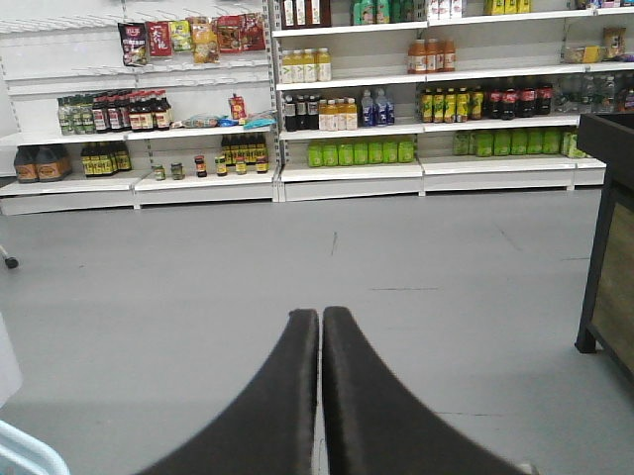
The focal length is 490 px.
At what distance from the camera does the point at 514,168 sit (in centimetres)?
296.0

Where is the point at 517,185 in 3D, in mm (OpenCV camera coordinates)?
(1235, -218, 3005)

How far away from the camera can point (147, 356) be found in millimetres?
1714

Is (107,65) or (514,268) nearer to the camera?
(514,268)

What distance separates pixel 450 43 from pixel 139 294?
7.437ft

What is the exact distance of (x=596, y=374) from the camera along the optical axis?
1482mm

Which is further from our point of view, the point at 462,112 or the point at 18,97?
the point at 18,97

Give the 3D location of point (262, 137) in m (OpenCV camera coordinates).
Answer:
(-0.363, -0.571, 3.317)

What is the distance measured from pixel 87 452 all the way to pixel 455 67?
277.4 centimetres

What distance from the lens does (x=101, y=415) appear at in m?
1.458

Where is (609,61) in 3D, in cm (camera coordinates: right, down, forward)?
(172.7, -93.8, 288.9)

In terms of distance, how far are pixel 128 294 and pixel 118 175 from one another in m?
1.527

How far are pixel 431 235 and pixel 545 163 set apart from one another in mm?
1024

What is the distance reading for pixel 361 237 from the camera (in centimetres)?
253.9

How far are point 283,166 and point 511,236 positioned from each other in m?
1.583

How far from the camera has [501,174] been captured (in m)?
2.988

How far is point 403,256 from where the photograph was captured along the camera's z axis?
231.4 centimetres

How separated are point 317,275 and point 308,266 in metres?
0.102

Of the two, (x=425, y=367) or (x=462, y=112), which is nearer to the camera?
(x=425, y=367)

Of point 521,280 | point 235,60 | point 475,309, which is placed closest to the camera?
point 475,309

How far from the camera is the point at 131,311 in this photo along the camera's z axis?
2.006 m

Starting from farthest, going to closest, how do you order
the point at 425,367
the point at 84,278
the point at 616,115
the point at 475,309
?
the point at 84,278 > the point at 475,309 > the point at 425,367 > the point at 616,115

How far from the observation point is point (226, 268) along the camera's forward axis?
2314 millimetres
